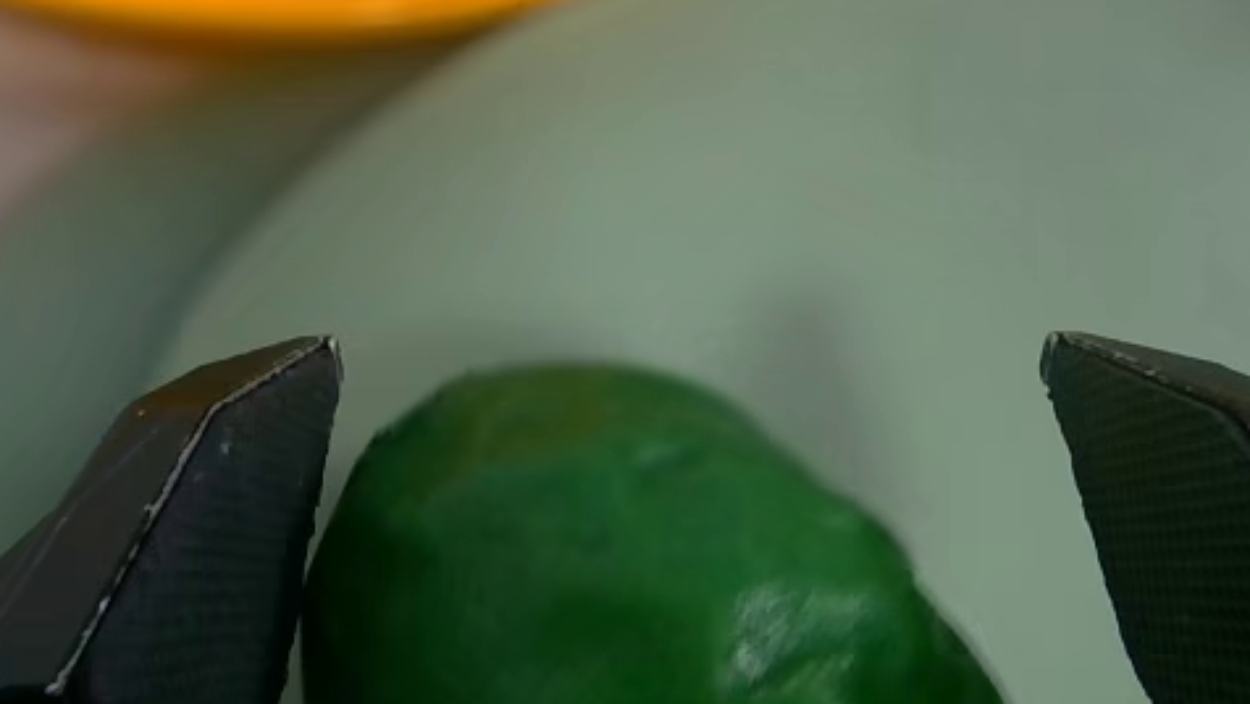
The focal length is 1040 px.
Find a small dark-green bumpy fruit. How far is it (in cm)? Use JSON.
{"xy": [655, 673], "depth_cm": 7.1}
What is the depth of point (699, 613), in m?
0.074
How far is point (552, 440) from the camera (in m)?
0.085
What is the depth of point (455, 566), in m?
0.078
